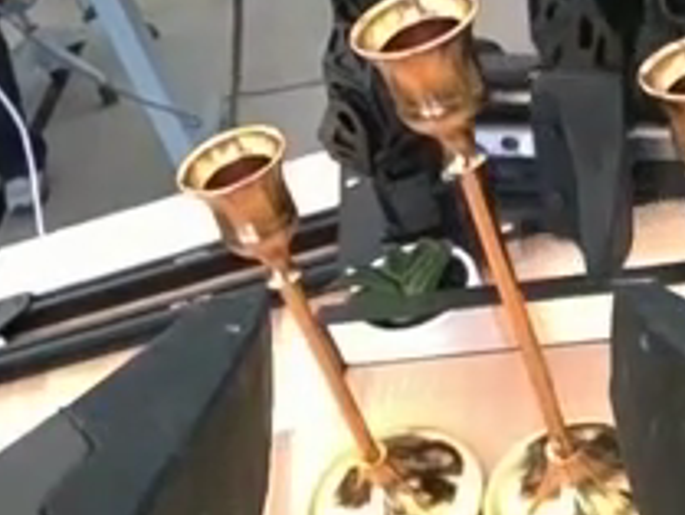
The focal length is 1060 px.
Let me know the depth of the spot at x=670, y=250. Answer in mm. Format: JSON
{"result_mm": 639}
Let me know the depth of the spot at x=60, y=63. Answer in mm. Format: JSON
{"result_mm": 3387}
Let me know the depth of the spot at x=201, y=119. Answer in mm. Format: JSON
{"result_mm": 2873}
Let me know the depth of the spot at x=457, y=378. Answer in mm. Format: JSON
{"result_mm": 443}
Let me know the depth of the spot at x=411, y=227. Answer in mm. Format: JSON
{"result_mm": 690}
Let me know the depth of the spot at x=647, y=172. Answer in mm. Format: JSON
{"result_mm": 356}
